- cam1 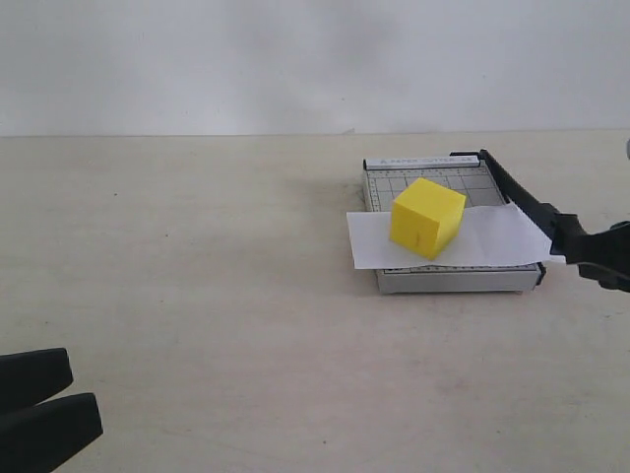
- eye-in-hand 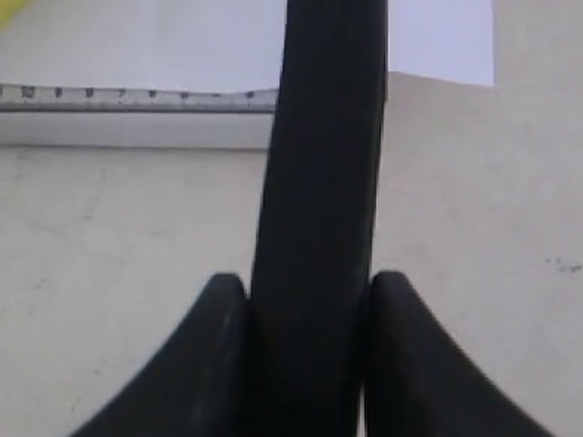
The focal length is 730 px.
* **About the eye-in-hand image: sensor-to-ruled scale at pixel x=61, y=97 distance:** 22.3 cm
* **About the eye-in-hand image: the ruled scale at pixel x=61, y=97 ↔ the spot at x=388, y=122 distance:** 10.4 cm
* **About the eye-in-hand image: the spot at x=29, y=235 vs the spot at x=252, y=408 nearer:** the spot at x=252, y=408
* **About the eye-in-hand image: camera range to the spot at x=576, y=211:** 22.7 cm
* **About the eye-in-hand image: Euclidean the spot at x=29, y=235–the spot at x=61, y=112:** 5.5 cm
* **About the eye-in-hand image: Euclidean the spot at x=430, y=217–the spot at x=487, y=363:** 4.6 cm
